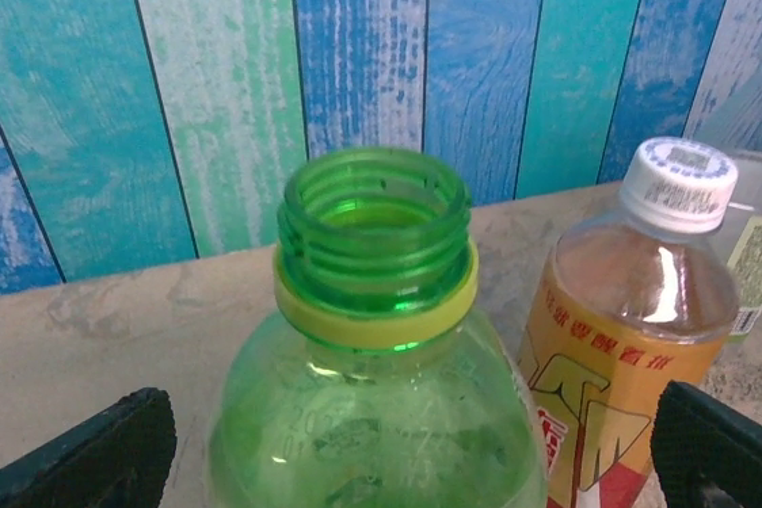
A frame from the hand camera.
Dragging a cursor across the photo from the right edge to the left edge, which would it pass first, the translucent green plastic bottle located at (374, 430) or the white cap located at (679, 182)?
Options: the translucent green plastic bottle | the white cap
the white cap
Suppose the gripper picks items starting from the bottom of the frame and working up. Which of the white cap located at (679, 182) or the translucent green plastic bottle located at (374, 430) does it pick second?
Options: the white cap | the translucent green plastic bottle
the white cap
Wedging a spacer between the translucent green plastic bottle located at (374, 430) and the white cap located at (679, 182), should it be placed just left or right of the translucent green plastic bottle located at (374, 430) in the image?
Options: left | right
right
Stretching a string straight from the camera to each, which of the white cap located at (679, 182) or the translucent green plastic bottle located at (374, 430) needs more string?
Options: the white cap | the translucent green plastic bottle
the white cap
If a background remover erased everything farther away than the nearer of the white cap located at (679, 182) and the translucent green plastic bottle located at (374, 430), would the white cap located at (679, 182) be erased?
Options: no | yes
yes
